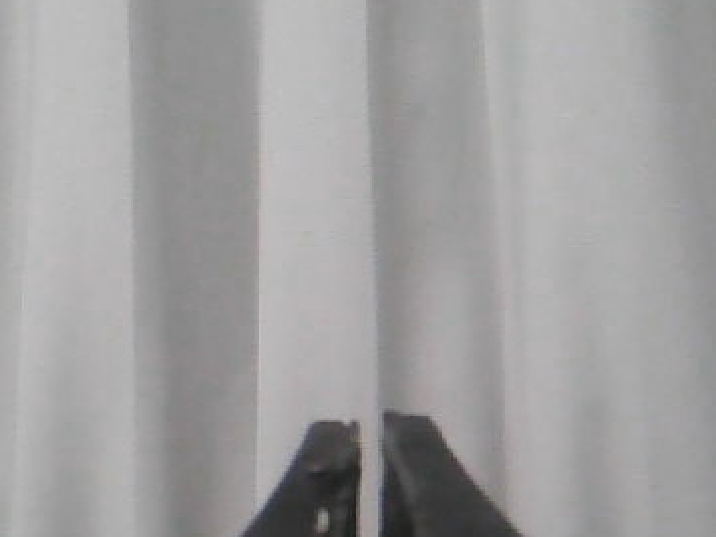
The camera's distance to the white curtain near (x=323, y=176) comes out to 68.5cm.
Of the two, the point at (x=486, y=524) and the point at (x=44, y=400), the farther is the point at (x=44, y=400).
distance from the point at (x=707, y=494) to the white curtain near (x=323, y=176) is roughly 34.4cm
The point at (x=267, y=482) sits 70.1cm from the camera.
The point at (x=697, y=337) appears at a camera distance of 67.6cm.
